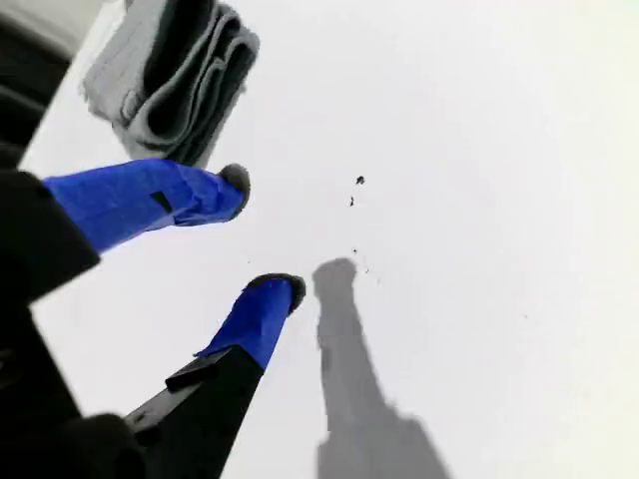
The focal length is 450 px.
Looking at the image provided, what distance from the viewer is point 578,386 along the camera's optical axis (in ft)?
0.319

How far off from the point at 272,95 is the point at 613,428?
18.1 cm

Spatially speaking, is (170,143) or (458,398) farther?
(170,143)

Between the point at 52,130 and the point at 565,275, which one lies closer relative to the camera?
the point at 565,275

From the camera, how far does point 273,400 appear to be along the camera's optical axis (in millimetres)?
157

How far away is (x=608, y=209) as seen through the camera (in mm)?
104

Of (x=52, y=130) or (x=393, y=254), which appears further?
(x=52, y=130)

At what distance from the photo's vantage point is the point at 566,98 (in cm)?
11.9

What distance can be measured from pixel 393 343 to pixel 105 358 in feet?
0.630

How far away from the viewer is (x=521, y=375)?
0.346ft

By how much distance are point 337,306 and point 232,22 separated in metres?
0.179

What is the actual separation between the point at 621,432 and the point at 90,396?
257mm

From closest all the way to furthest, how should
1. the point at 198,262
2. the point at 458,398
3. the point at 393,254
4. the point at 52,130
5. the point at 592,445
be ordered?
the point at 592,445, the point at 458,398, the point at 393,254, the point at 198,262, the point at 52,130

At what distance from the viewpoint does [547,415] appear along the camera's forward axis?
0.326 feet

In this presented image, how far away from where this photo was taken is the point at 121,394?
23.1 centimetres

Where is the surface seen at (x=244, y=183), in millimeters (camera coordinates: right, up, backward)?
(-36, 25, -206)

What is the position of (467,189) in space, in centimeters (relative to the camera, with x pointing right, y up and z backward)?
(4.2, 1.4, -13.0)

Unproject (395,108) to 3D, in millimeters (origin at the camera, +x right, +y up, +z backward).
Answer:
(25, 46, -158)

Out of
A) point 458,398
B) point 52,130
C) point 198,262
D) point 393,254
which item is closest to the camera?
point 458,398

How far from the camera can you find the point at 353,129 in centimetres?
16.9

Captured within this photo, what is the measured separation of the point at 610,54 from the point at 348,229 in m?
0.088

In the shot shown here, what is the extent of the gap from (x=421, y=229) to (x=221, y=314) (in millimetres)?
97

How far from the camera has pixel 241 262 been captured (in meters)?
0.191
